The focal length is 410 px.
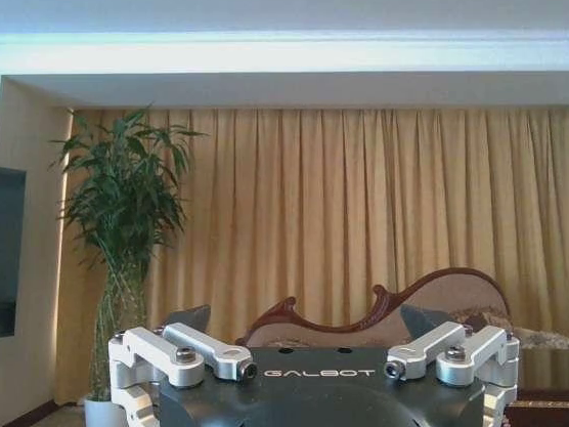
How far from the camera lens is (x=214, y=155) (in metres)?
3.24

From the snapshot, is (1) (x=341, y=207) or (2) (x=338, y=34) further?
(1) (x=341, y=207)

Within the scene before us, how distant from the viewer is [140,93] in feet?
9.26

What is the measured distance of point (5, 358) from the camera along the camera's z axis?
253.3 cm

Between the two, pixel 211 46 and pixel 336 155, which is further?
pixel 336 155

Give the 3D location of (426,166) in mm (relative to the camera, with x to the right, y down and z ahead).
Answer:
(1132, -377, 3217)

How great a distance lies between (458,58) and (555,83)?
72.8 cm

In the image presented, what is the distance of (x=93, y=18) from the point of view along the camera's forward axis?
2.34m

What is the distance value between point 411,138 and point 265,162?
1191mm

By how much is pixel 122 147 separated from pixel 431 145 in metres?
2.31

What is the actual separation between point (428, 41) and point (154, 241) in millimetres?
2043

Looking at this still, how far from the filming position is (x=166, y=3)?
7.243ft

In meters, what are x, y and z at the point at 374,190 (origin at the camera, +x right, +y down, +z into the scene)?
(0.695, -0.175, 3.135)

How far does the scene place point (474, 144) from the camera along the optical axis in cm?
322.1

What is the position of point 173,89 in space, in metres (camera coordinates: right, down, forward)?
(-0.759, -0.846, 2.759)

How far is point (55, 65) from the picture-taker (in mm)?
2501

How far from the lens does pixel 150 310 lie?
118.72 inches

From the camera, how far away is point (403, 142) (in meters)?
3.24

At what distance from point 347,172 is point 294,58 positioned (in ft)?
3.41

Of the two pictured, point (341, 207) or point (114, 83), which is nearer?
point (114, 83)

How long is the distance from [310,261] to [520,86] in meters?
1.89
